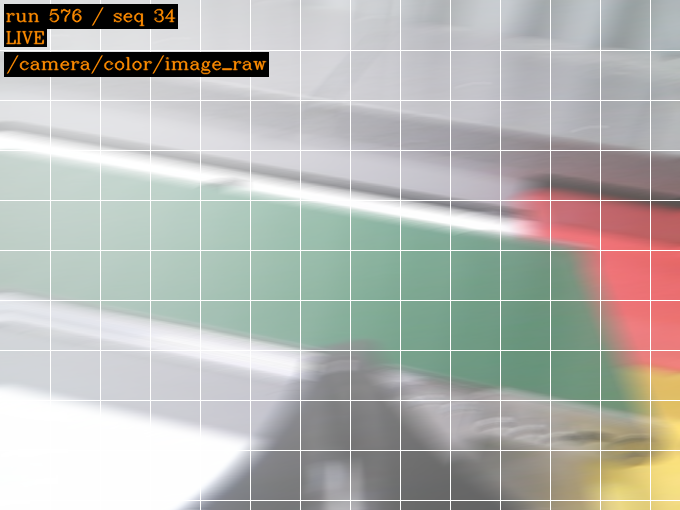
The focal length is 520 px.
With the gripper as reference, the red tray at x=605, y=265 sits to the right.
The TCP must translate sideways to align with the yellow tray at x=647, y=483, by 16.7 cm to the right.
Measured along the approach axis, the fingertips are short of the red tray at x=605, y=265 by 35.0 cm.
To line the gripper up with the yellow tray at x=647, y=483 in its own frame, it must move 15.5 cm down.
